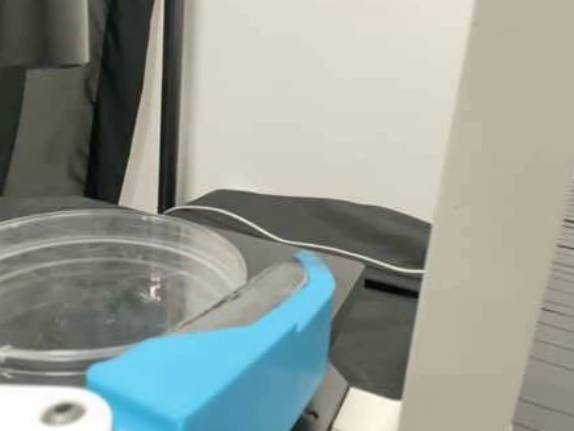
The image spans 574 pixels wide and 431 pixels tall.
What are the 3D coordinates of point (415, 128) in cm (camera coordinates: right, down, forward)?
(20.5, -14.0, 96.6)

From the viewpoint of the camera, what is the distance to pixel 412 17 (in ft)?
2.978

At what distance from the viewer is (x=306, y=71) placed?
3.289ft

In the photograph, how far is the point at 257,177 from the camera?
1.098m

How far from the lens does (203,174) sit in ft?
3.722

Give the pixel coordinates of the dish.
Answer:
(80,299)

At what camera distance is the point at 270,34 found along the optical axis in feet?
3.284

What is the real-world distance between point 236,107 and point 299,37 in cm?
17.2

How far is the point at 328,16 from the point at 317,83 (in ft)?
0.357

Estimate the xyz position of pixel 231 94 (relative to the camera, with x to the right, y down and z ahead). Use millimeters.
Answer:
(-101, -219, 1064)

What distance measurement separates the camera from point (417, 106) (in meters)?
0.952

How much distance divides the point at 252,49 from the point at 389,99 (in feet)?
0.826

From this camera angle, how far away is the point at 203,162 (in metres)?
1.127

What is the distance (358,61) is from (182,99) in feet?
1.119

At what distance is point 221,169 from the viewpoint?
44.03 inches
